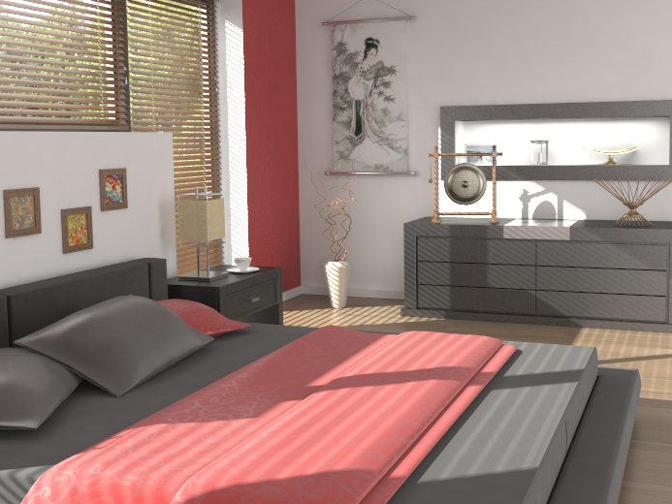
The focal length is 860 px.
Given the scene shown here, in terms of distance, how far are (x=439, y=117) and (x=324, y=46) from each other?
1.02m

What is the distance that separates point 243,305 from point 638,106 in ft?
9.26

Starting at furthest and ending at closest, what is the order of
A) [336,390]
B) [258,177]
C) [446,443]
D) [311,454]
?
[258,177] > [336,390] > [446,443] > [311,454]

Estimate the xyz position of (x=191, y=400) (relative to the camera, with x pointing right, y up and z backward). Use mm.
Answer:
(-445, -459, -2695)

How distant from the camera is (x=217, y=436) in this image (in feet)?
7.86

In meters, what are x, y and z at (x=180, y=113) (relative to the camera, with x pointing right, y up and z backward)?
(-0.94, 0.84, -5.22)

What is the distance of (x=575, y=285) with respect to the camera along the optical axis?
516 cm

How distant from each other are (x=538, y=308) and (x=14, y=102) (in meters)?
3.19

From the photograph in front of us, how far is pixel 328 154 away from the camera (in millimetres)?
6283

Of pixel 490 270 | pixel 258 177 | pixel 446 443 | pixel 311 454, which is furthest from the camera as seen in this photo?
pixel 258 177

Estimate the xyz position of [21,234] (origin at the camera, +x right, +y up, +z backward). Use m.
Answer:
(-1.32, 0.08, -3.66)

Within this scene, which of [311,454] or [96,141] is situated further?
[96,141]

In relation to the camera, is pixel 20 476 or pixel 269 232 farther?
pixel 269 232

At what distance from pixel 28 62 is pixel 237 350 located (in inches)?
71.2

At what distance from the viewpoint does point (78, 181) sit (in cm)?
399

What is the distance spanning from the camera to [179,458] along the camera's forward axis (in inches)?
88.0

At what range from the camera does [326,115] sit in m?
6.25

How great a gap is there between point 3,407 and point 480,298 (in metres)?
3.42

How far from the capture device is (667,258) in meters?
4.95

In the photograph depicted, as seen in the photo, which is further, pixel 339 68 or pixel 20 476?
pixel 339 68

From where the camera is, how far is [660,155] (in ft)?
18.5

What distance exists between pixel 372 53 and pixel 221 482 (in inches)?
176

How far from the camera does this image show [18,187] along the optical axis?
12.0 ft
